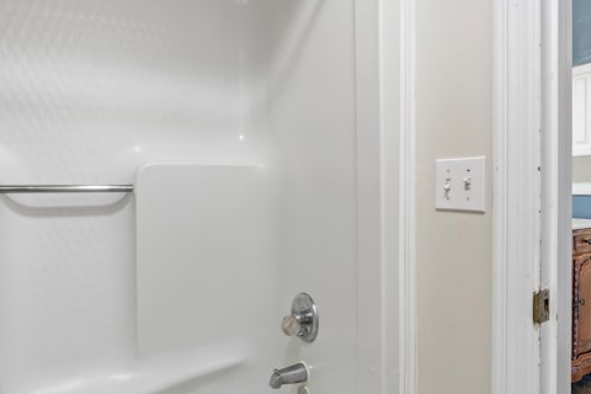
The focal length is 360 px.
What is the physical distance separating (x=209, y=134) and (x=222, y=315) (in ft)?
2.30

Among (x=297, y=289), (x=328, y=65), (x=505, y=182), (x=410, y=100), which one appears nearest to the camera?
(x=505, y=182)

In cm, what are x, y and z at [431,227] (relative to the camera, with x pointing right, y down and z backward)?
(30, 6, -81)

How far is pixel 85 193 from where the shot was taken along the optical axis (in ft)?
3.95

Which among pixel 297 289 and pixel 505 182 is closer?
pixel 505 182

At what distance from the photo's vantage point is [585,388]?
2207 millimetres

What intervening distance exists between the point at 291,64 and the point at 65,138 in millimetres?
803

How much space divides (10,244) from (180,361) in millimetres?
677

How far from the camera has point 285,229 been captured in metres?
1.29

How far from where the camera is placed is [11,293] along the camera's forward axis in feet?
3.61

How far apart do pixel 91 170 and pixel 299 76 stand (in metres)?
0.78

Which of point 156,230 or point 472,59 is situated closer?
point 472,59

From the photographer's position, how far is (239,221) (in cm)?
137

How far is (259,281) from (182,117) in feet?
2.28

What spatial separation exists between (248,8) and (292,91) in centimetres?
51

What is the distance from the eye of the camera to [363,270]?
87 cm

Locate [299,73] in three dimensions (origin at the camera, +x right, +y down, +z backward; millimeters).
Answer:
(12, -404, -1166)

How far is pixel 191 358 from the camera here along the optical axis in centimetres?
131

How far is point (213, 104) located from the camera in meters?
1.44

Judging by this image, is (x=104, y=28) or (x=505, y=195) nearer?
(x=505, y=195)

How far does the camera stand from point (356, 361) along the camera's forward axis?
924mm

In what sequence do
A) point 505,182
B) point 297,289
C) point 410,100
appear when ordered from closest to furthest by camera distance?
point 505,182, point 410,100, point 297,289

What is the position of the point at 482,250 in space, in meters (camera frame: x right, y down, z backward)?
(0.36, 0.10, -0.73)
